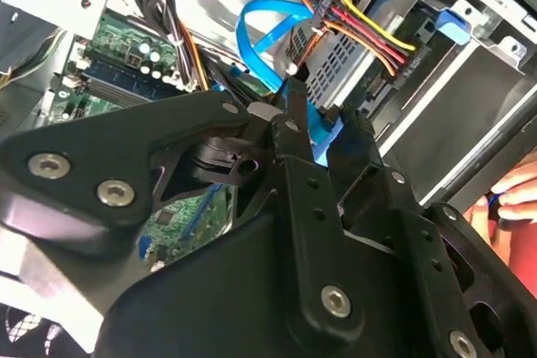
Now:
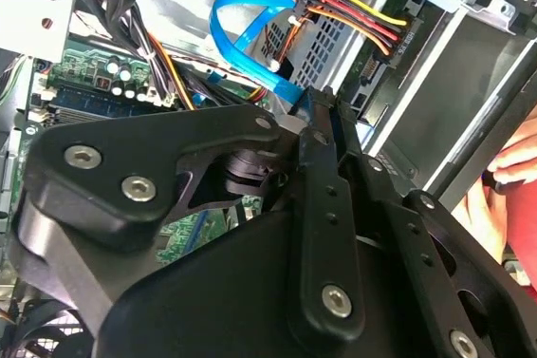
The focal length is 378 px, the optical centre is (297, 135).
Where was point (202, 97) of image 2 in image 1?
[221, 88]
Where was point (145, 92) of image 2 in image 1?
[170, 75]
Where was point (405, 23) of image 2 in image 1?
[414, 48]
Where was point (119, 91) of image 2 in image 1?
[147, 70]
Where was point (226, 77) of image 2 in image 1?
[248, 72]
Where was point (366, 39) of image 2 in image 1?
[376, 58]
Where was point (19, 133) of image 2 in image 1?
[52, 95]
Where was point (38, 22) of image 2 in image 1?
[78, 2]
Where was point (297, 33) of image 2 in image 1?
[318, 41]
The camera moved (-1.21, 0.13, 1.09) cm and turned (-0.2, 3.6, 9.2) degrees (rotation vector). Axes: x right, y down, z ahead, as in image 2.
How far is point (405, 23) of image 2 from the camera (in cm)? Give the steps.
Match in image 1: (414, 48)
Lens distortion: small
Without the rotation = (414, 48) rotated by (0.2, -3.6, -9.2) degrees = (373, 33)
Disparity in x = 373 - 405 = -32 px
Pixels from centre = 373 - 297 = 76 px
Depth = (focal length × move right - pixels from centre × move ahead) / disparity = (378 × (-1.21) - 76 × 1.09) / (-32) = (-457.38 - 82.84) / (-32) = -540.22 / (-32) = 16.9 cm
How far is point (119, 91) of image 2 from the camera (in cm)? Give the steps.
Match in image 1: (147, 70)
Lens distortion: small
Without the rotation = (147, 70) rotated by (0.2, -3.6, -9.2) degrees = (110, 94)
Disparity in x = 110 - 119 = -9 px, too small to triangulate
Estimated depth ≈ 28.1 cm
